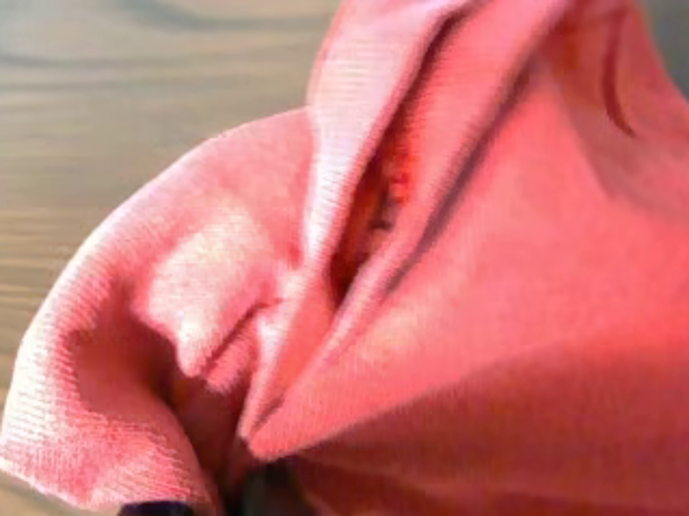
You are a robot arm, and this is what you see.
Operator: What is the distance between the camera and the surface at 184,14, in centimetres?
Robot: Roughly 30.7 centimetres.
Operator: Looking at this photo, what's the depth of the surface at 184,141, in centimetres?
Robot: 27.7 centimetres, roughly.
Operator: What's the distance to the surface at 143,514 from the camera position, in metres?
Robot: I'd estimate 0.072 metres.
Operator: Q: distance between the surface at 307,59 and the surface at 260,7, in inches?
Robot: Around 1.6 inches.
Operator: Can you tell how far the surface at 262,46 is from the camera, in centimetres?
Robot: Maybe 28.4 centimetres.
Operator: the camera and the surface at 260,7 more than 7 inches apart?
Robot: Yes
